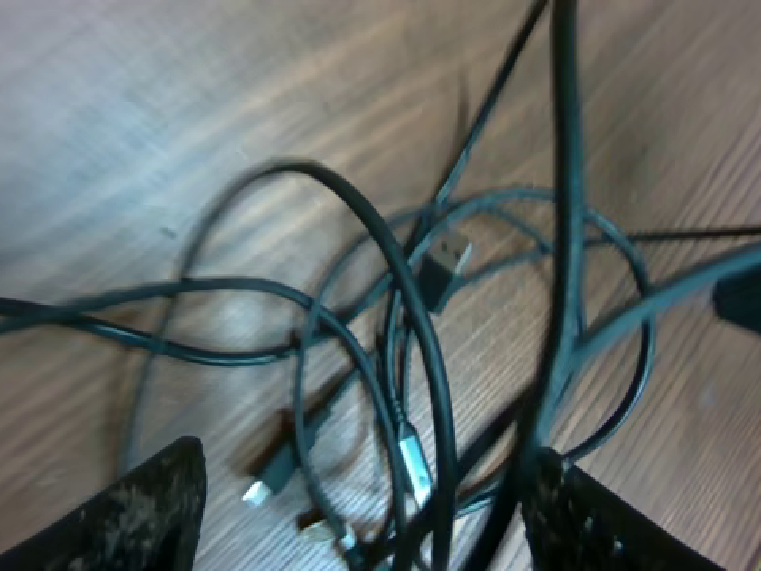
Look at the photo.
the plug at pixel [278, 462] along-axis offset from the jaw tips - 64 mm
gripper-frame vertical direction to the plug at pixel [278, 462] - Down
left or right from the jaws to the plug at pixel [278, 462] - Left
